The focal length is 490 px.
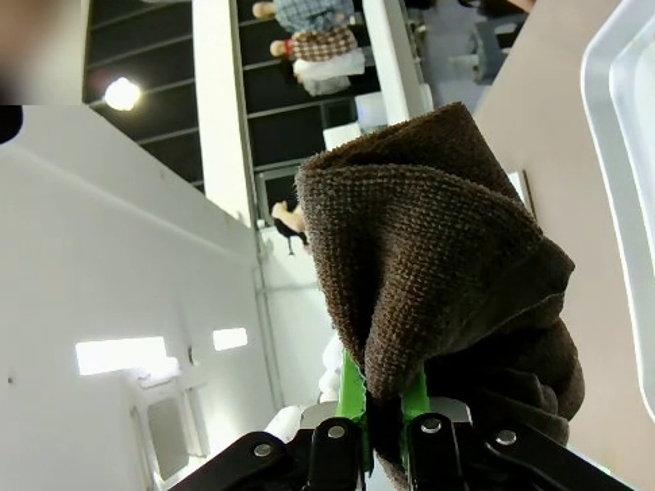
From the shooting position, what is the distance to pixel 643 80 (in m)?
0.341

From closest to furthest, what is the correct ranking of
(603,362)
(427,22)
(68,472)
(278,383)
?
(603,362) < (68,472) < (427,22) < (278,383)

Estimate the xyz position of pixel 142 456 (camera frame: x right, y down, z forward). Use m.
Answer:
(-1.090, 1.229, 2.556)

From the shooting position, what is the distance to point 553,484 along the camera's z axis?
78 millimetres

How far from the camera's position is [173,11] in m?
5.857

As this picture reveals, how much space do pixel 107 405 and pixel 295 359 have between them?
354.3cm

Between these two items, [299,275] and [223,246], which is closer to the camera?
[223,246]

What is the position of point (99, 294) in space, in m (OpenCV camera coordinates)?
(-1.277, 0.282, 2.547)

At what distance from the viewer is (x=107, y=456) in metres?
2.234

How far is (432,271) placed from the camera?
0.353ft

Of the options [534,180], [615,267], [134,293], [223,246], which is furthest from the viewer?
[223,246]

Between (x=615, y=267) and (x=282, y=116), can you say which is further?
(x=282, y=116)

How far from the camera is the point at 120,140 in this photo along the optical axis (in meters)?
3.067

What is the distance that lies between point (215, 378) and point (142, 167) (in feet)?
5.954

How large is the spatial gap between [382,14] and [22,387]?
2.247 m

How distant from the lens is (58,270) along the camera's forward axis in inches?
87.24

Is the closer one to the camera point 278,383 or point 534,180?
point 534,180

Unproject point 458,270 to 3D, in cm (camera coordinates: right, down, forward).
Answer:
(2.9, 0.6, 10.8)

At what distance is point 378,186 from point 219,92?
243.81 inches

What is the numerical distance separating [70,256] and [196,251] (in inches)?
71.22

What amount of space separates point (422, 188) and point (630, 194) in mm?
384

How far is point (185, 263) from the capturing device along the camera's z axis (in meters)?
3.858

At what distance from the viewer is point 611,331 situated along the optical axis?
19.41 inches
